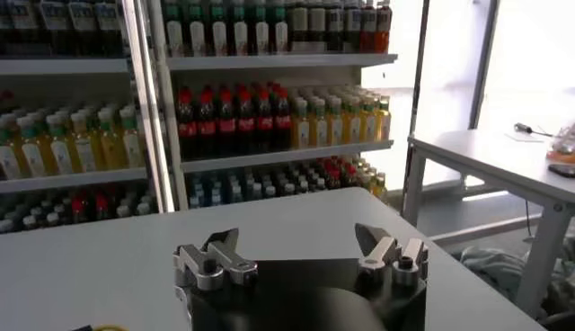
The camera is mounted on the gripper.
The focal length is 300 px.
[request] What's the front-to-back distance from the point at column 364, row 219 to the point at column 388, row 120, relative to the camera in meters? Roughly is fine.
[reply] approx. 0.72 m
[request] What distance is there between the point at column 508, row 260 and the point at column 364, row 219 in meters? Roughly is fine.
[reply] approx. 0.90 m
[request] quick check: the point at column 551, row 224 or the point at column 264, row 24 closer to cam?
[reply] the point at column 551, row 224
